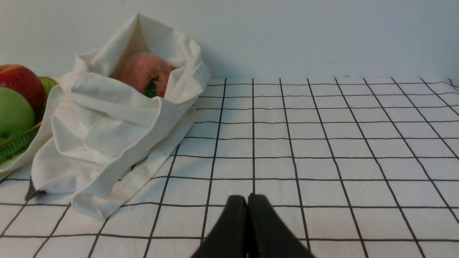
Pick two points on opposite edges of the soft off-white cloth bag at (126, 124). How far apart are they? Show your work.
Actual size ~ 15.5 cm
Opposite edges: (61, 77), (168, 155)
Apparent size = sqrt((168 - 61)**2 + (155 - 77)**2) = 132 px
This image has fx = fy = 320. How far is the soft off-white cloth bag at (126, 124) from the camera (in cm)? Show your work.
Depth = focal length * actual size / apparent size = 320 * 15.5 / 132 = 37.6 cm
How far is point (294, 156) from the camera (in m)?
0.407
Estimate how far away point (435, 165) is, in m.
0.385
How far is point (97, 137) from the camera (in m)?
0.372
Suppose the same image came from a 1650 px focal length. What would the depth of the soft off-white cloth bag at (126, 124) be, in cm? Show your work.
Depth = focal length * actual size / apparent size = 1650 * 15.5 / 132 = 193.8 cm
